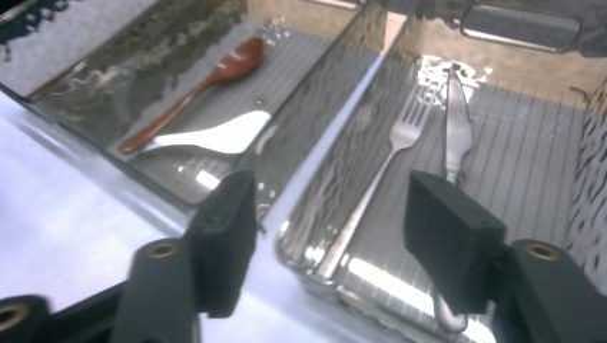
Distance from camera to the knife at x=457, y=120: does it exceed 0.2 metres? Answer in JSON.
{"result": true}
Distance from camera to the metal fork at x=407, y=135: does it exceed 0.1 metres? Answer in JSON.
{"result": true}
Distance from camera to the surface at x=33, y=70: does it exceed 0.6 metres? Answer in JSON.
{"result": false}
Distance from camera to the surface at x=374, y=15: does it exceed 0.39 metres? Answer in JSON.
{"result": false}
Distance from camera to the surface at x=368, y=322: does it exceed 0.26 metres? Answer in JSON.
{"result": false}
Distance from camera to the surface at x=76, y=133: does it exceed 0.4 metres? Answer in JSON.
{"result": false}
